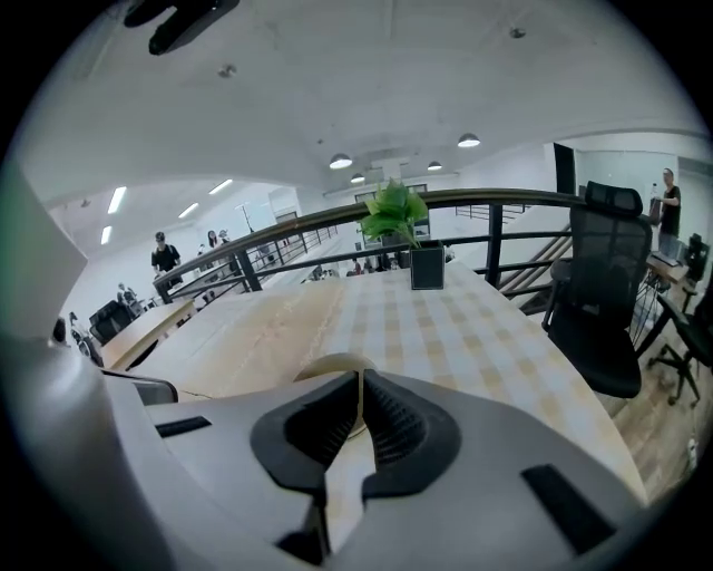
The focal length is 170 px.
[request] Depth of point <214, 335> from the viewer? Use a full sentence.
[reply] Looking through the camera, point <214, 335> is about 16.9 inches away.
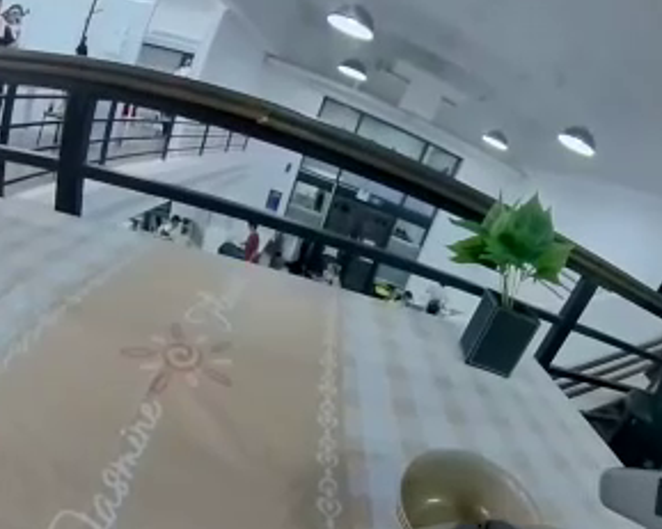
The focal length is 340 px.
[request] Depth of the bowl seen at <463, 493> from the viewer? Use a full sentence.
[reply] Looking through the camera, the bowl seen at <463, 493> is about 9.3 inches away.
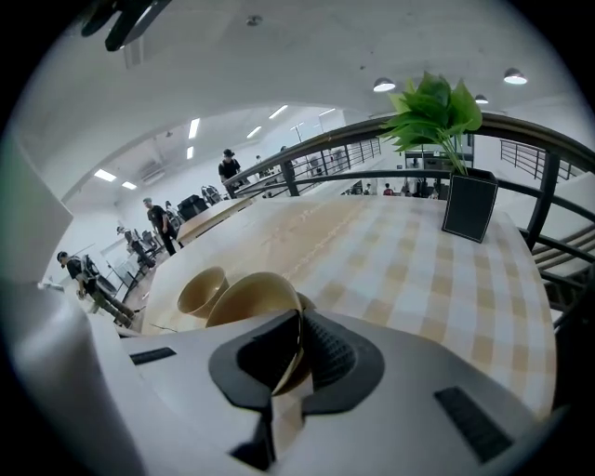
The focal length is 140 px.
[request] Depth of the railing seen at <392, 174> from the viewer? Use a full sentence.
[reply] Looking through the camera, the railing seen at <392, 174> is about 21.0 inches away.
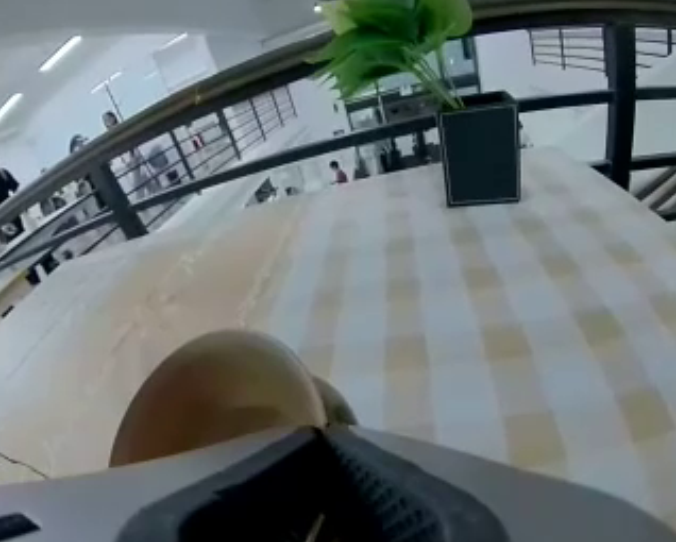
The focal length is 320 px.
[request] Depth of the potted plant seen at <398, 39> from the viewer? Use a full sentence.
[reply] Looking through the camera, the potted plant seen at <398, 39> is about 9.8 inches away.
